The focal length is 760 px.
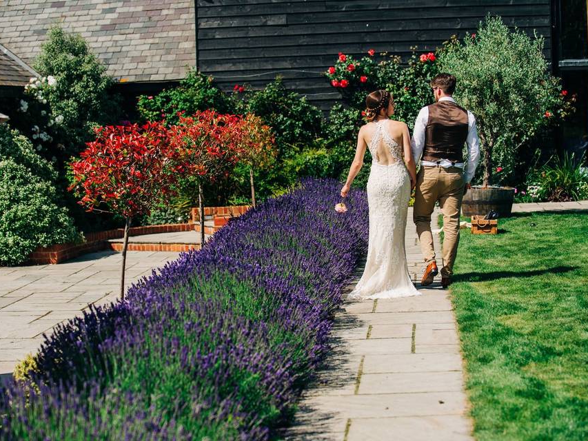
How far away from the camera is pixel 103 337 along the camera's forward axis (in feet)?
13.5

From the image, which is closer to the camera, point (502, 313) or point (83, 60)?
point (502, 313)

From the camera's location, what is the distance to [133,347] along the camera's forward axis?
3.73 m

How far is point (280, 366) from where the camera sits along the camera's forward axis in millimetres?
4138

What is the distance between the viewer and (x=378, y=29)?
14766 mm

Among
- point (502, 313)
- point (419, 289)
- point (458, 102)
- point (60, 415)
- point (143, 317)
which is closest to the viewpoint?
point (60, 415)

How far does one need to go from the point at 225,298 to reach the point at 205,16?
37.2 ft

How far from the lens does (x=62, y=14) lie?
1618 cm

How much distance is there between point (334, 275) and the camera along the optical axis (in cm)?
669

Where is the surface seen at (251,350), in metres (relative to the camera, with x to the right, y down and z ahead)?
(-0.23, 0.71, 4.16)

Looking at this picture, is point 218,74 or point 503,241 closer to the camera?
point 503,241

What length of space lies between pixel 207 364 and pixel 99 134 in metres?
3.95

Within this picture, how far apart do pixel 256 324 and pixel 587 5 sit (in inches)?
515

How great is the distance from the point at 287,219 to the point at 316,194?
2.25 meters

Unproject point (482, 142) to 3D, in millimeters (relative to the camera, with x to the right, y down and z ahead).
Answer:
(3024, -1253, 12112)

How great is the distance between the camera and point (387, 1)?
48.2 feet

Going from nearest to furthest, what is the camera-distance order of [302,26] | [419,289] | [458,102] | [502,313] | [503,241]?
[502,313] → [419,289] → [503,241] → [458,102] → [302,26]

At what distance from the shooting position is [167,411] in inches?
132

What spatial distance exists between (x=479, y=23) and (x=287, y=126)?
4077 millimetres

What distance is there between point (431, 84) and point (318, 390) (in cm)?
372

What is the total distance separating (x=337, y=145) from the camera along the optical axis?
14723 millimetres

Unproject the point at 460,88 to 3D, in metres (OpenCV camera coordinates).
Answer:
(2.59, -2.05, 11.75)

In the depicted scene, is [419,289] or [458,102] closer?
[419,289]
